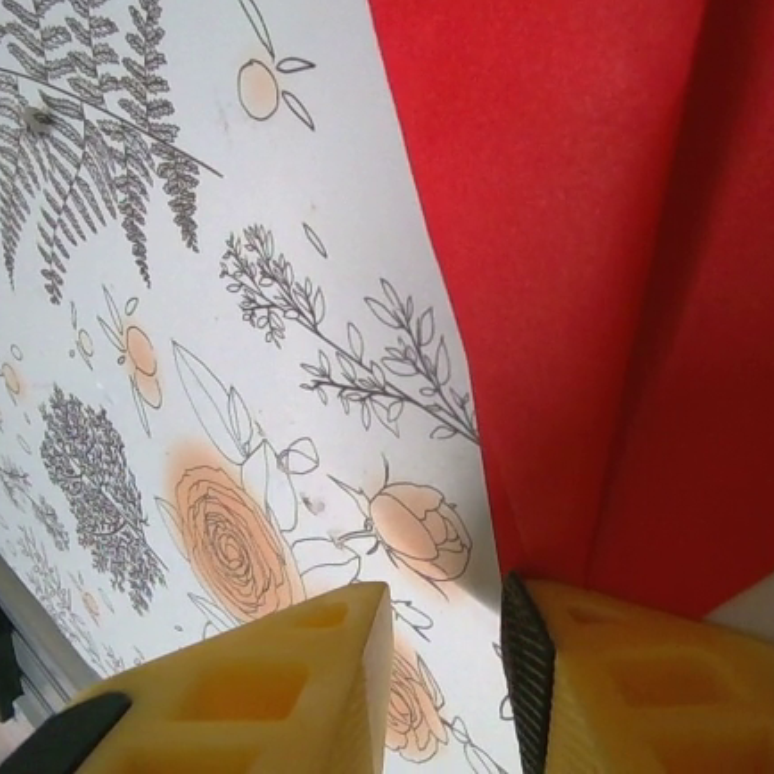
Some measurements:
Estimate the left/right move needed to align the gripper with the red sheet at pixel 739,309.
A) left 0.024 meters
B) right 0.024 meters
B
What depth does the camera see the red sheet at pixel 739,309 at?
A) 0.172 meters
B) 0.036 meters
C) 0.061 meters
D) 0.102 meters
C
